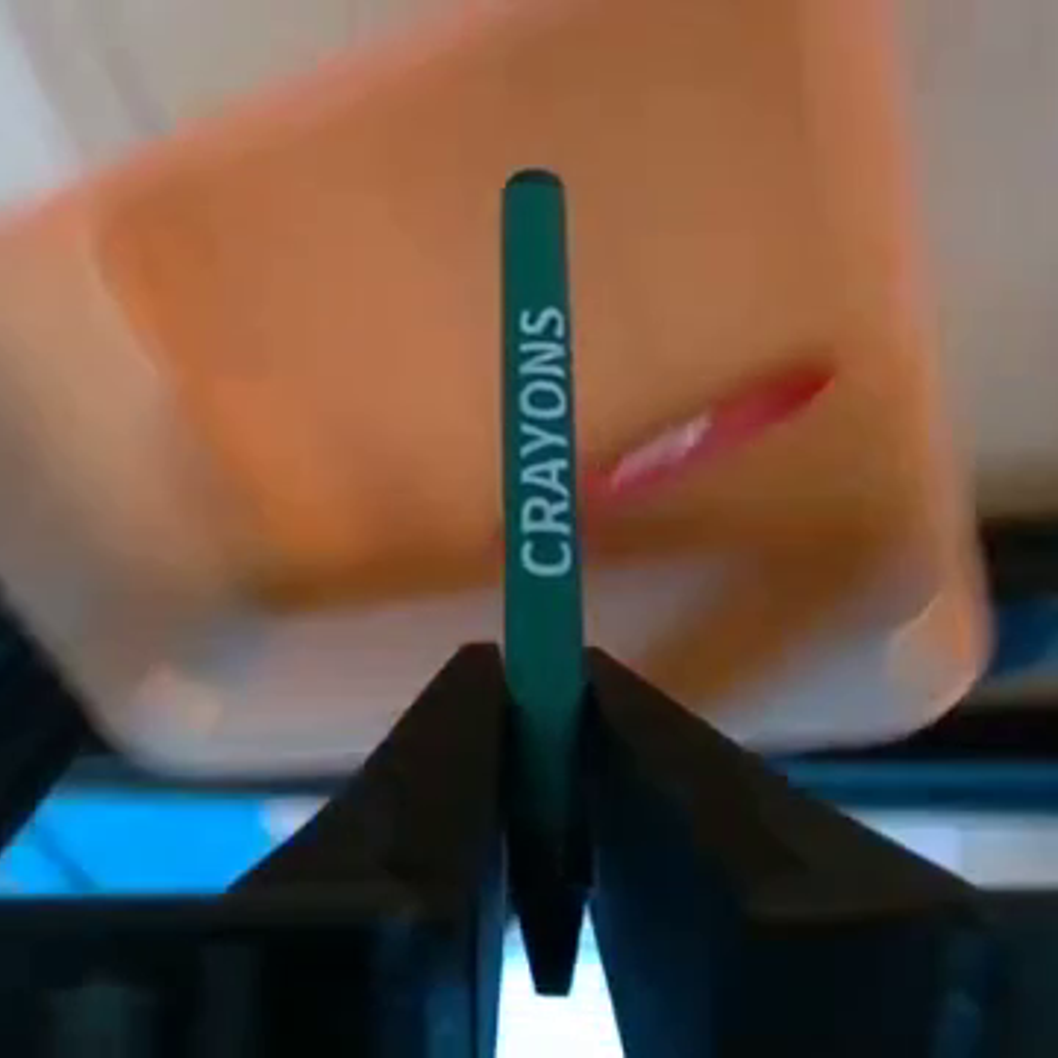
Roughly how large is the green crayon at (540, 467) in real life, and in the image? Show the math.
Actual size ≈ 8.4 cm
Edges: (536, 171), (549, 991)
Size in the image = √((549 - 536)² + (991 - 171)²) = 820 px
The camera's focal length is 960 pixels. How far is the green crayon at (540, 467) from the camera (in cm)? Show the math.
Depth = focal length × actual size / size in the image = 960 × 8.4 / 820 = 9.8 cm
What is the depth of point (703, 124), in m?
0.17
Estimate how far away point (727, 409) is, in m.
0.20
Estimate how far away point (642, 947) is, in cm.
7.9
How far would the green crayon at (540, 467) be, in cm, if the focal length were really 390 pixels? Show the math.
Depth = focal length × actual size / size in the image = 390 × 8.4 / 820 = 4.0 cm
